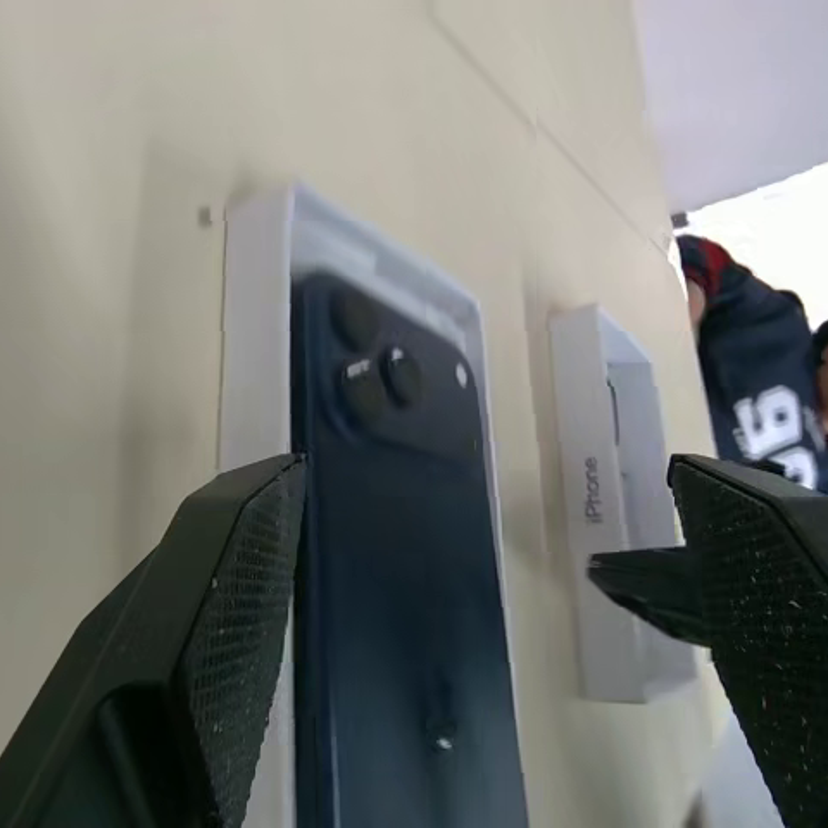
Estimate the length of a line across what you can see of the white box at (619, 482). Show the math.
True size ≈ 18.8 cm
Endpoints: (601, 311), (643, 701)
Size in the image = √((643 - 601)² + (701 - 311)²) = 392 px
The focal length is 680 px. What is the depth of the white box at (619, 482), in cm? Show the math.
Depth = focal length · true size / size in the image = 680 · 18.8 / 392 = 32.6 cm
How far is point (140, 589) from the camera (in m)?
0.067
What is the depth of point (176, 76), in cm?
15.9
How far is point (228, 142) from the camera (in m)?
0.171
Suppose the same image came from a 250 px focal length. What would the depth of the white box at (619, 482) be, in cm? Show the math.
Depth = focal length · true size / size in the image = 250 · 18.8 / 392 = 12.0 cm
